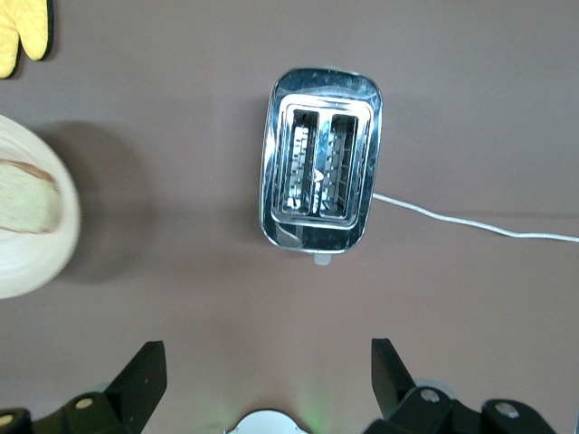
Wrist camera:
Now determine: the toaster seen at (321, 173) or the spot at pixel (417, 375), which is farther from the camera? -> The spot at pixel (417, 375) is more distant.
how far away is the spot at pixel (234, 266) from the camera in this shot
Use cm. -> Depth: 68.5 cm.
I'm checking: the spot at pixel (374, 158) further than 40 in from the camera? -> no
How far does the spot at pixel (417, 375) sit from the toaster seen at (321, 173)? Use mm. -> Close to 520 mm.
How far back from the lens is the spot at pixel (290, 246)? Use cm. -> About 49.2 cm from the camera.
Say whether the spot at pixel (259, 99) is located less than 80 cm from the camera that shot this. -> yes
